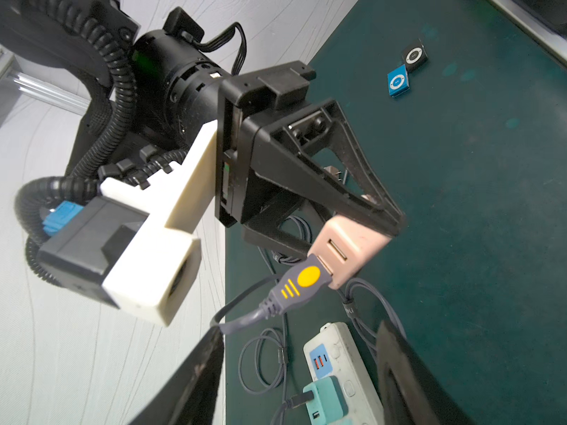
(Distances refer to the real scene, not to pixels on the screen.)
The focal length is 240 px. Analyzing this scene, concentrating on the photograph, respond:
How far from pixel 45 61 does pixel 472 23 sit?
0.444 meters

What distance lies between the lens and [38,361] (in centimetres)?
43.3

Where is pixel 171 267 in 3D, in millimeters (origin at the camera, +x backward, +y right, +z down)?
(-85, -39, 18)

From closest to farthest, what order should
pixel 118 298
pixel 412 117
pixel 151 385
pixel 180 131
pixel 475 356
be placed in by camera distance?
1. pixel 118 298
2. pixel 180 131
3. pixel 475 356
4. pixel 412 117
5. pixel 151 385

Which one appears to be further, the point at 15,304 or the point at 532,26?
the point at 15,304

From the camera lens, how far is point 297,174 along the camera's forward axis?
11.0 centimetres

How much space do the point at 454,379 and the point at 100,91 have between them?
0.384 metres

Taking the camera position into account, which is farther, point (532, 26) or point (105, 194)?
point (532, 26)

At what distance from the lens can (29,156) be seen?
0.531 meters

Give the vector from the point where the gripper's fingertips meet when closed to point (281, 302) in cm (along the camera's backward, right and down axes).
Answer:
(-2.1, -0.4, -0.6)

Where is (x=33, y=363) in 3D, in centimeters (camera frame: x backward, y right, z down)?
(-42.8, -42.9, 24.4)

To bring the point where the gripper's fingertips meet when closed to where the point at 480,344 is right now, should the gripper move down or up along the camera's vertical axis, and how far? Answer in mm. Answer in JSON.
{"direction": "down", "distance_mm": 77}

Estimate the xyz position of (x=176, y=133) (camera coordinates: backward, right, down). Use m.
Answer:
(-0.160, -0.071, -0.050)

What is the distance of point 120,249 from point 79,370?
0.557m

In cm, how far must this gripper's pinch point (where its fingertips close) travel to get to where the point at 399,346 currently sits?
4.0

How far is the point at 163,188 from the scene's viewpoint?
0.373 ft

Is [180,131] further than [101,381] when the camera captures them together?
No

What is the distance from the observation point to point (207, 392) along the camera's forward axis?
83mm

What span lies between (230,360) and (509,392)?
52.5 centimetres

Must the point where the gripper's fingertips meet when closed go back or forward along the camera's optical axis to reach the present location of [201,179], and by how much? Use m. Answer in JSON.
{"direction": "forward", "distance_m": 0.022}

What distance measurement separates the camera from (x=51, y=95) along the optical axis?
0.563 metres

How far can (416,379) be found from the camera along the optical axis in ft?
0.222

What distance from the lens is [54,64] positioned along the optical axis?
0.433 feet

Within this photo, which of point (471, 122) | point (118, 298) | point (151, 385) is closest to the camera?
point (118, 298)

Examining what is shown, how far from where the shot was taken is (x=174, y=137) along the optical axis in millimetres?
164

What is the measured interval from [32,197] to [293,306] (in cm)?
12.3

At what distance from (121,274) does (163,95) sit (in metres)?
0.116
